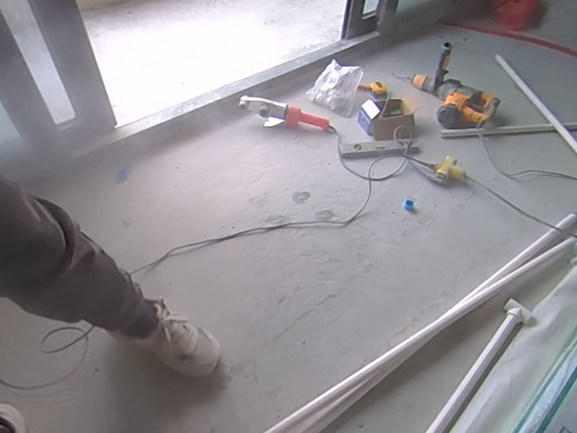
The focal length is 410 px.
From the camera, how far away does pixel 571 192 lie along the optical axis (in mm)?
1433

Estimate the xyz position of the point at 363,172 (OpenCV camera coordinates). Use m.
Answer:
(0.261, -0.153, 1.422)

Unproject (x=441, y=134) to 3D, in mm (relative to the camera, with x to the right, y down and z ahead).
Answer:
(605, -326, 1614)

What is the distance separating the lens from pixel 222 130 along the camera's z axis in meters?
1.496

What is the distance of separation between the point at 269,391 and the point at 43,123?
979 mm

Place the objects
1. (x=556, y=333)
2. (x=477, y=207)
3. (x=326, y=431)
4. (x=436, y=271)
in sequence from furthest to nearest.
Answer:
(x=477, y=207) > (x=436, y=271) > (x=556, y=333) > (x=326, y=431)

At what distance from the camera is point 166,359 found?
37.04 inches

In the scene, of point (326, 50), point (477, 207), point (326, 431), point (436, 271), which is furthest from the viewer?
point (326, 50)

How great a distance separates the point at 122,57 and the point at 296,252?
1643mm

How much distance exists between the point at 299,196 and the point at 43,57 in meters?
0.824

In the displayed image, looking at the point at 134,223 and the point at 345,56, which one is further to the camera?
the point at 345,56

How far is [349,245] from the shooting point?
122.5 cm

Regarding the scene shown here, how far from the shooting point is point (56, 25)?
108.3 centimetres

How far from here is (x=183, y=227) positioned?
1255 mm

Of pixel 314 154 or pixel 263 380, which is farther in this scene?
pixel 314 154

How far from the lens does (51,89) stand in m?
1.160

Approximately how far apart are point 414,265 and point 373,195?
287mm

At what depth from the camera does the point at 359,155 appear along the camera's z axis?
147.1cm

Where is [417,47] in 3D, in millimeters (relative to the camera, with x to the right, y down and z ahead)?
(584, -770, 1851)

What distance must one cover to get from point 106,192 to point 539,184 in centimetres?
148.9

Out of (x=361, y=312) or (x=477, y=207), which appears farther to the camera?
(x=477, y=207)

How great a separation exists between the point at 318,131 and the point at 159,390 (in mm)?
1047

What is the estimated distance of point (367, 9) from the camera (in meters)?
1.872
